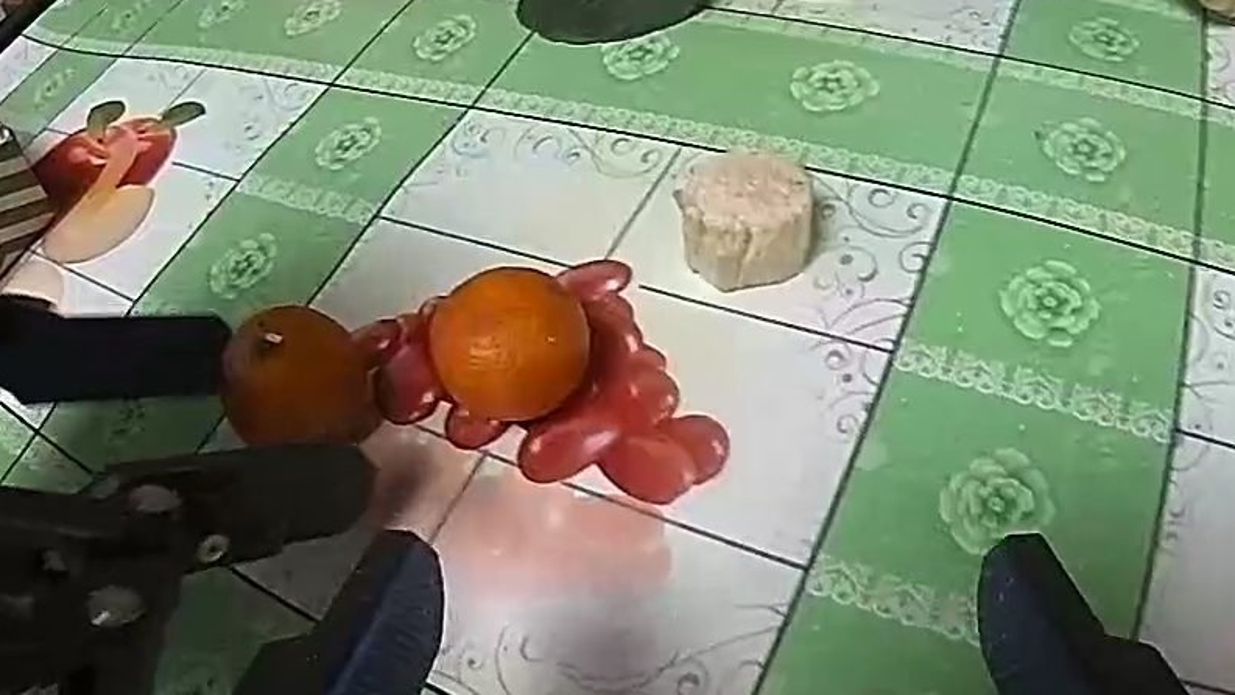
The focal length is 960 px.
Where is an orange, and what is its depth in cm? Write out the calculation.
Pixel: (511, 338)
Endpoints: (508, 267), (508, 421)
Apparent size = 421 - 267 = 154 px
True size ≈ 3.0 cm
Depth = focal length × true size / apparent size = 960 × 3.0 / 154 = 18.7 cm
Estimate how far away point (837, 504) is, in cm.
17.1
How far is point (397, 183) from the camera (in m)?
0.248
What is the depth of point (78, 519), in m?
0.111
